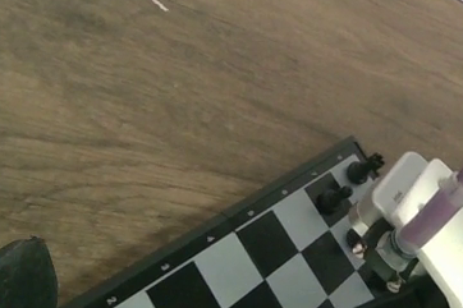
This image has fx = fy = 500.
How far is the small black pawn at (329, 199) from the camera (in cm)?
34.8
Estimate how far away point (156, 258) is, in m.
0.263
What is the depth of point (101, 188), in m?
0.283
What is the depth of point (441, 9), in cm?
64.9
